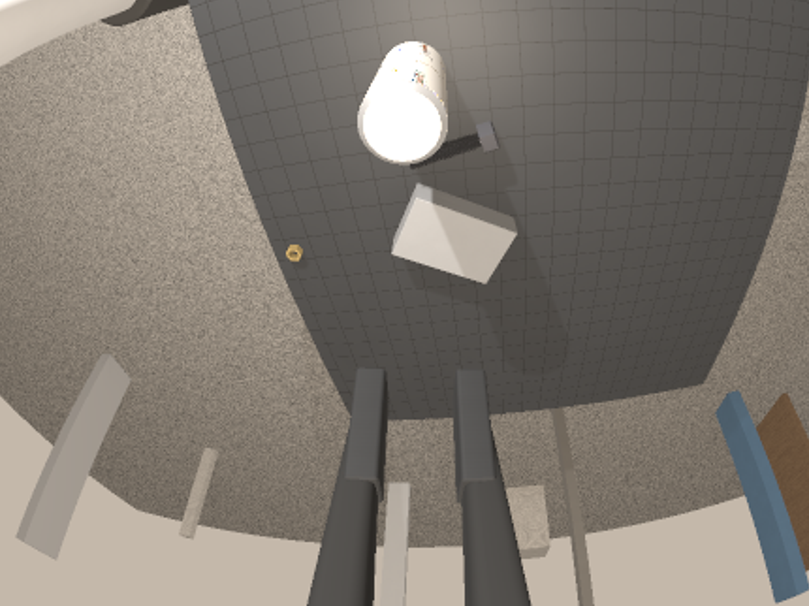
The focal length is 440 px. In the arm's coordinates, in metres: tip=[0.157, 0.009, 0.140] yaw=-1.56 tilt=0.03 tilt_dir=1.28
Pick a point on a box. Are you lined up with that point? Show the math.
Box: pixel (452, 234)
Where the gripper would land: (431, 131)
Offset right in the image ≈ 0.022 m
Offset up in the image ≈ -0.145 m
Image right, in the arm's axes = (cos(yaw), sin(yaw)) = (cos(-1.56), sin(-1.56)) = (0.011, -1.000)
Image up, in the arm's axes = (-sin(yaw), cos(yaw)) = (1.000, 0.011)
Move = offset right × image right + offset up × image up = 0.022 × (0.011, -1.000) + (-0.145) × (1.000, 0.011) = (-0.145, -0.024) m
Goal = tip + move = (0.157, 0.009) + (-0.145, -0.024) = (0.012, -0.015) m
Length of the move = √((-0.145)² + (-0.024)²) = 0.147 m
Lined up (within 0.02 m)? 0.147 ≥ 0.02, so no
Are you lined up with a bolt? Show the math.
Bolt: pixel (465, 143)
Where the gripper would land: (431, 131)
Offset right in the image ≈ 0.029 m
Offset up in the image ≈ -0.057 m
Image right, in the arm's axes = (cos(yaw), sin(yaw)) = (cos(-1.56), sin(-1.56)) = (0.011, -1.000)
Image up, in the arm's axes = (-sin(yaw), cos(yaw)) = (1.000, 0.011)
Move = offset right × image right + offset up × image up = 0.029 × (0.011, -1.000) + (-0.057) × (1.000, 0.011) = (-0.057, -0.030) m
Goal = tip + move = (0.157, 0.009) + (-0.057, -0.030) = (0.100, -0.021) m
Length of the move = √((-0.057)² + (-0.030)²) = 0.064 m
Lined up (within 0.02 m)? 0.064 ≥ 0.02, so no
